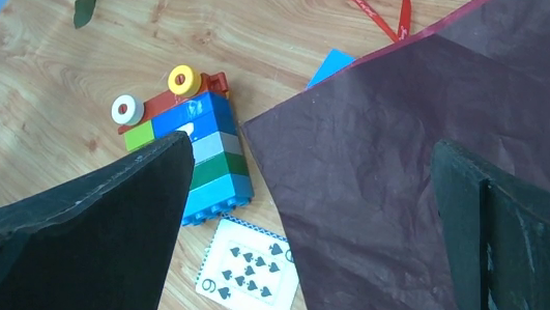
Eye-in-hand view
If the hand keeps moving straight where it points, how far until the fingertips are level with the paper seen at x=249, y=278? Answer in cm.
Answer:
Looks like 3.0 cm.
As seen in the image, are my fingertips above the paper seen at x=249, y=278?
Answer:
Yes.
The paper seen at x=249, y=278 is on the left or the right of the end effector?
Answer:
Easy: left.
